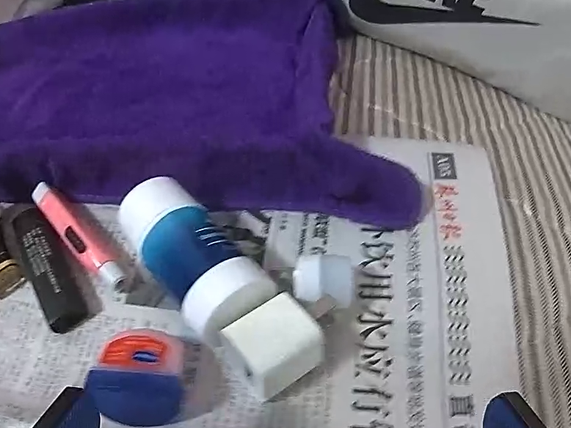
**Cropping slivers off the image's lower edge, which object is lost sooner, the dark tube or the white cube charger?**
the white cube charger

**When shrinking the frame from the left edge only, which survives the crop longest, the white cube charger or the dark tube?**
the white cube charger

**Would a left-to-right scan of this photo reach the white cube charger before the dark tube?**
no

